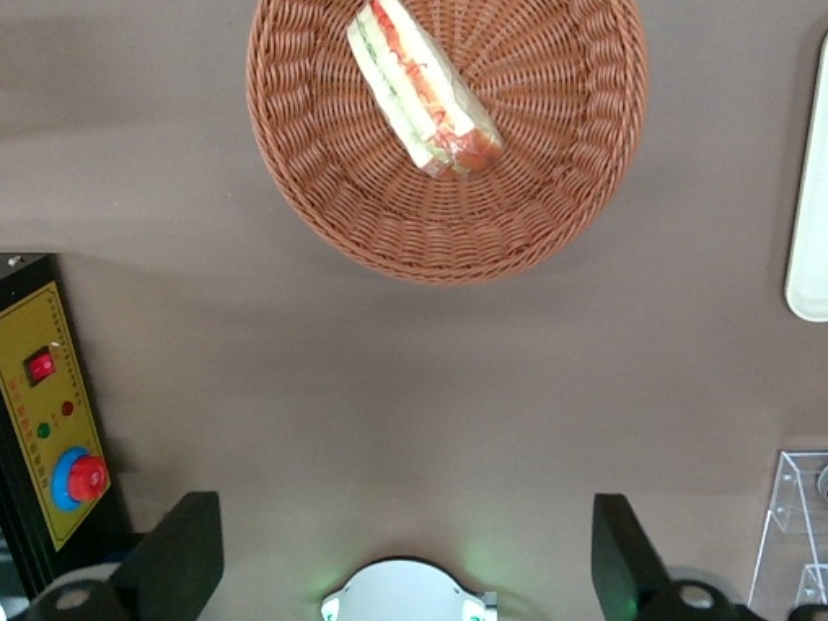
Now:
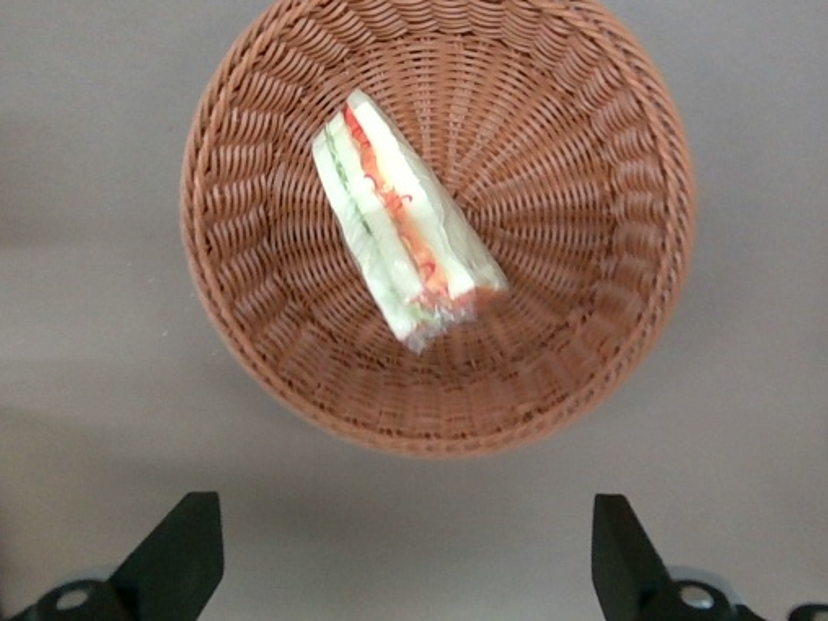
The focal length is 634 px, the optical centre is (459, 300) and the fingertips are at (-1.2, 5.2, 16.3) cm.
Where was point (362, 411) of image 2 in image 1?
[389, 249]
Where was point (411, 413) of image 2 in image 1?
[427, 250]
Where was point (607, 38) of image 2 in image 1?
out of view
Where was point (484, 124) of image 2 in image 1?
[483, 12]
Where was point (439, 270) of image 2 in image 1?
[448, 115]
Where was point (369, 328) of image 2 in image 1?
[393, 185]
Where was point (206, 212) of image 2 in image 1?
[266, 86]
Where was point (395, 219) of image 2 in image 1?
[414, 81]
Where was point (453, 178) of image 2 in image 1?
[459, 57]
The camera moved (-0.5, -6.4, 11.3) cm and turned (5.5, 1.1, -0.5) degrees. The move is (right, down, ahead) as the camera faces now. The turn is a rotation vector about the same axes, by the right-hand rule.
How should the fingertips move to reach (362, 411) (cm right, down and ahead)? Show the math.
Match in image 1: (389, 249)
Lens distortion: small
With the camera's turn undone = (389, 249) rotated by (-5.5, -1.1, 0.5) degrees = (377, 309)
Parallax in y = 309 - 411 = -102 px
Pixels from centre = 309 - 300 = 9 px
Depth = (focal length * move down - pixels from centre * move ahead) / parallax = (634 * (-6.4) - 9 * 11.3) / (-102) = (-4057.6 - 101.7) / (-102) = -4159.3 / (-102) = 40.8 cm
Right of the camera = (x - centre x) * depth / focal length = (362 - 459) * 40.8 / 634 = -6.2 cm
Down from the camera = (y - centre y) * depth / focal length = (411 - 300) * 40.8 / 634 = 7.1 cm
Offset = (right, down, depth) - fingertips = (-6.2, 7.1, 40.8) - (-1.2, 5.2, 16.3) = (-5.0, 1.9, 24.5) cm
If I closed now, would that point be between the fingertips? no
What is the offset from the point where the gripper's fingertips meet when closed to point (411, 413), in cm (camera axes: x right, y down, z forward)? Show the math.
Match in image 1: (427, 250)
Lens distortion: small
With the camera's turn undone = (427, 250) rotated by (-5.5, -1.1, 0.5) degrees = (415, 311)
Parallax in y = 311 - 413 = -102 px
Pixels from centre = 311 - 300 = 11 px
Depth = (focal length * move down - pixels from centre * move ahead) / parallax = (634 * (-6.4) - 11 * 11.3) / (-102) = (-4057.6 - 124.3) / (-102) = -4181.9 / (-102) = 41.0 cm
Right of the camera = (x - centre x) * depth / focal length = (411 - 459) * 41.0 / 634 = -3.1 cm
Down from the camera = (y - centre y) * depth / focal length = (413 - 300) * 41.0 / 634 = 7.3 cm
Offset = (right, down, depth) - fingertips = (-3.1, 7.3, 41.0) - (-1.2, 5.2, 16.3) = (-1.9, 2.1, 24.7) cm
If I closed now, would that point be between the fingertips? no
